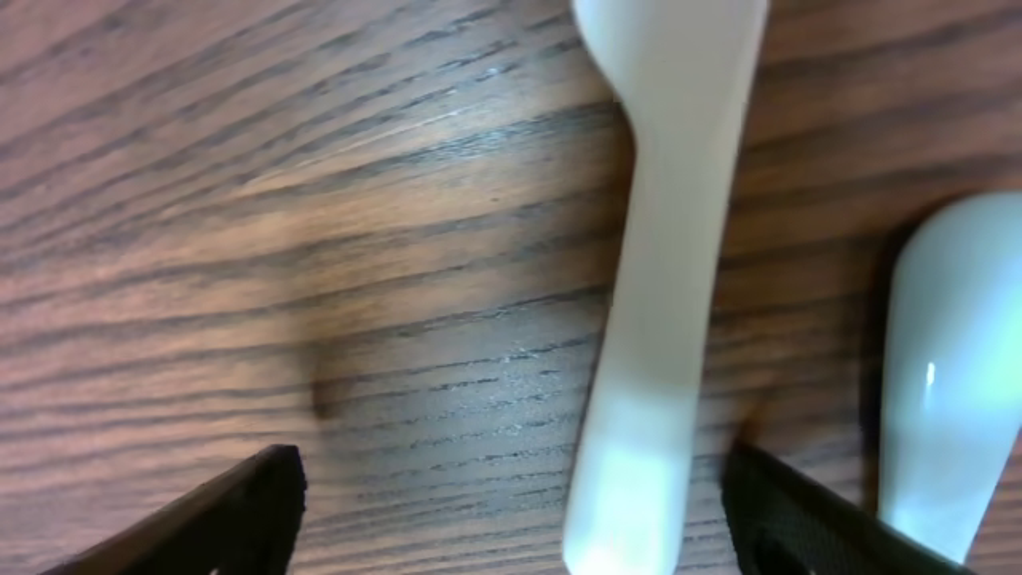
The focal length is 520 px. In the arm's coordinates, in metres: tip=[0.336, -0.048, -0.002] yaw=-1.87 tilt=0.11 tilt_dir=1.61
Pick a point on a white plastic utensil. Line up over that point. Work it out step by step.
White plastic utensil: at (673, 47)
Where the gripper would land: (509, 446)
Offset right in the image ≈ 0.022 m
Offset up in the image ≈ 0.072 m
Image right, in the arm's axes = (cos(yaw), sin(yaw)) = (cos(-1.87), sin(-1.87)) = (-0.295, -0.956)
Image up, in the arm's axes = (-sin(yaw), cos(yaw)) = (0.956, -0.295)
Move = offset right × image right + offset up × image up = 0.022 × (-0.295, -0.956) + 0.072 × (0.956, -0.295) = (0.062, -0.042) m
Target = tip + move = (0.336, -0.048) + (0.062, -0.042) = (0.398, -0.090) m
Length of the move = √(0.062² + (-0.042)²) = 0.075 m
Lined up before the move (within 0.02 m)? 0.075 ≥ 0.02, so no
